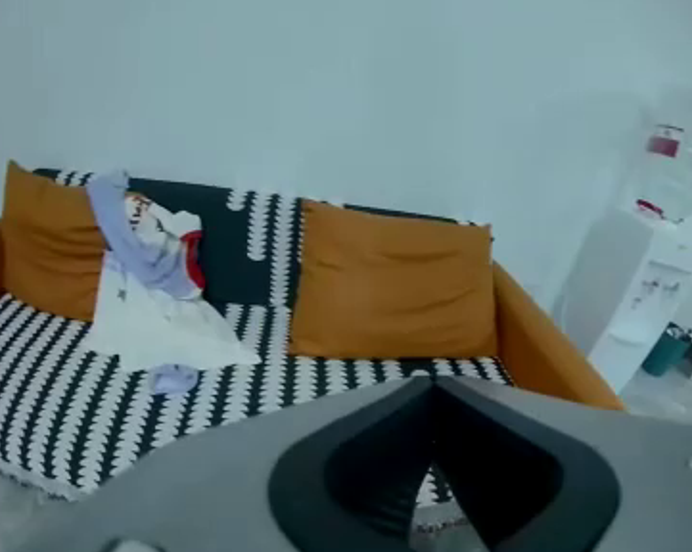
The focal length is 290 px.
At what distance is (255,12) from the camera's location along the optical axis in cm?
55.8

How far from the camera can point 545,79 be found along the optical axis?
59.9 centimetres

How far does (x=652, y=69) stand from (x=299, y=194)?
1358 mm

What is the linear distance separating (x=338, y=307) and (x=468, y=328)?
324 millimetres

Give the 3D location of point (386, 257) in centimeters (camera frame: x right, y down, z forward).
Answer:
(9.3, -4.2, 67.9)

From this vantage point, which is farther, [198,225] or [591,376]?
[198,225]

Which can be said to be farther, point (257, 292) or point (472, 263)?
point (257, 292)

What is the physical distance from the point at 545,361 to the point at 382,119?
2.418 feet

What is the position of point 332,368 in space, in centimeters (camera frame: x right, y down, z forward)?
(-3.5, 21.0, 66.5)

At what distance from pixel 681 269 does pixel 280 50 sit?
4.469ft

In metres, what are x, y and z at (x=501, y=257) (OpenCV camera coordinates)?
(0.546, -0.056, 0.927)

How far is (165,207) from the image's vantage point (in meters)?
0.749

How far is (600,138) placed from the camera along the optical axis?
67.2 cm

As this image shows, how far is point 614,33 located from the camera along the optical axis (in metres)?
0.472

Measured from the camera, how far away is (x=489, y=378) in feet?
2.134

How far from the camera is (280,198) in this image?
0.791 m

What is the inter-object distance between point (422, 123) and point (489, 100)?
0.214 meters

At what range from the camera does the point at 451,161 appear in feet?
2.475

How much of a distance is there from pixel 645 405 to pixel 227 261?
1.850 metres

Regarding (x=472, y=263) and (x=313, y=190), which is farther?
(x=313, y=190)

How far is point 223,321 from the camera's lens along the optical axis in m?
0.759
